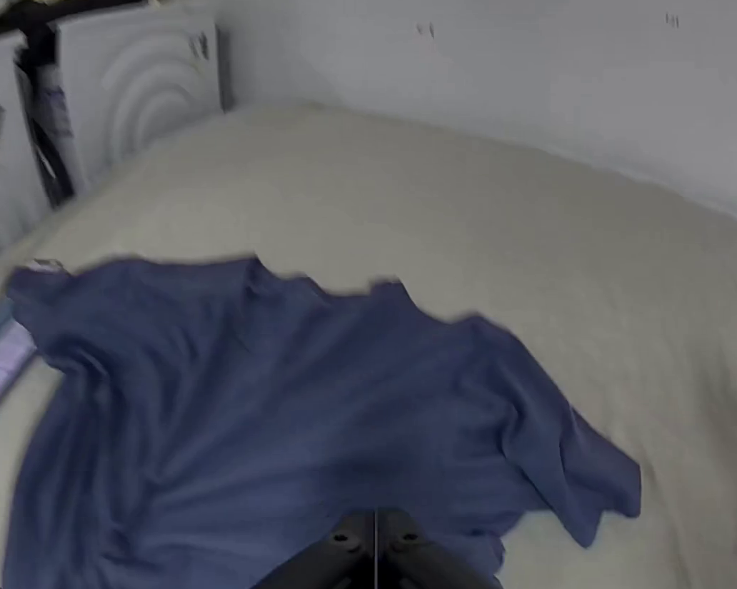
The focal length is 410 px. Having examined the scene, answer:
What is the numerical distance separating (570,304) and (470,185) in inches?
10.29

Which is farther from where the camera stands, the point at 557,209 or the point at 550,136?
the point at 550,136

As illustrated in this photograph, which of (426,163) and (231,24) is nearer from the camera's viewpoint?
(426,163)

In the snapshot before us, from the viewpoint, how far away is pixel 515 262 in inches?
16.77

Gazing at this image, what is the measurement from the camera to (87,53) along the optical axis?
0.623 meters

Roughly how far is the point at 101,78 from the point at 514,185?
86.3cm

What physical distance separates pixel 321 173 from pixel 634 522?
0.538 meters

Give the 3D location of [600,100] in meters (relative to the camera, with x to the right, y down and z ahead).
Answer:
(0.610, -0.535, 0.901)

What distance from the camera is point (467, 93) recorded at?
3.343 feet

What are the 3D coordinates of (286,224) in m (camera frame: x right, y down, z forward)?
(-0.092, -0.080, 0.449)

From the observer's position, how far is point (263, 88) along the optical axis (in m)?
1.186

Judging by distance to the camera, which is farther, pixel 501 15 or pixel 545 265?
pixel 501 15

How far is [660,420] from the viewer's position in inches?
10.82

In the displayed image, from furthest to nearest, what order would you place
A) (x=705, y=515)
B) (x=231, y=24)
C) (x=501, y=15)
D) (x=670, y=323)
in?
(x=231, y=24)
(x=501, y=15)
(x=670, y=323)
(x=705, y=515)

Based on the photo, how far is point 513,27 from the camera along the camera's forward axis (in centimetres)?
87.5

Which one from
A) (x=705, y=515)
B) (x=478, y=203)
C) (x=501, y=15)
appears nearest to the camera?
(x=705, y=515)

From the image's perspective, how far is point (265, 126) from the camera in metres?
0.729

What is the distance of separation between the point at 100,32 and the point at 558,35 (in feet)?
3.517

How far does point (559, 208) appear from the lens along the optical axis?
0.553m

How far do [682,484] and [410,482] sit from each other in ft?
0.728

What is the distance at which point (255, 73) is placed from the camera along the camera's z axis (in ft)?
3.812

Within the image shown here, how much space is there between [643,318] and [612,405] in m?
0.146

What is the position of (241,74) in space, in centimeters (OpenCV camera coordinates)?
(-41.0, -72.5, 117.4)
